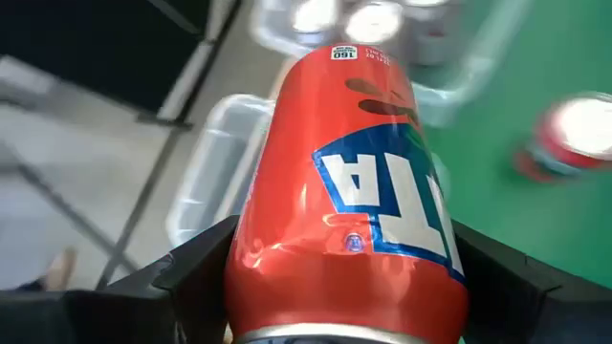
[request] Is 2.2 centimetres more than the distance from the fingertips to the red cylindrical metal soda can located at (345, 272)?
Options: Yes | No
[reply] No
